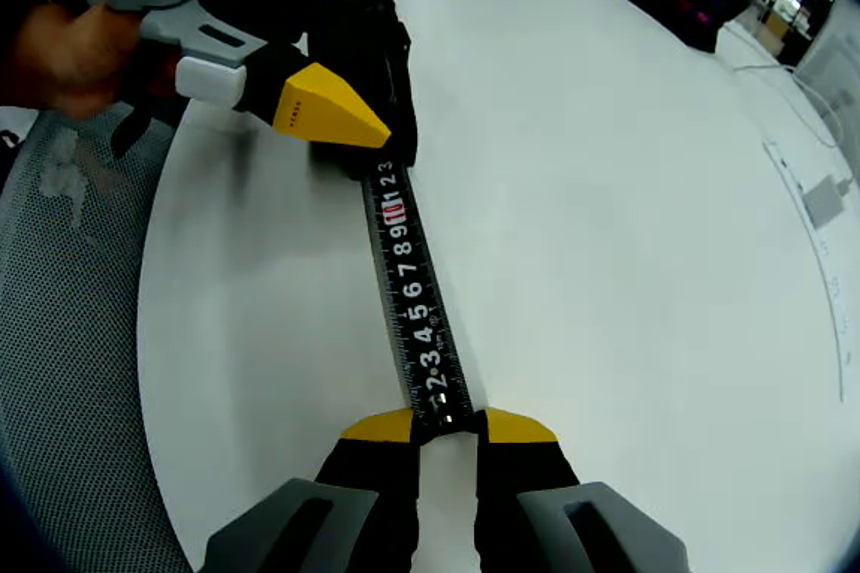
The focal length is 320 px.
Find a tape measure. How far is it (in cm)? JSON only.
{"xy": [424, 346], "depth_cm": 11.2}
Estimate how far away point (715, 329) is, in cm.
12.7
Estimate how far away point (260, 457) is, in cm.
11.6
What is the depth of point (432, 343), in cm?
11.3
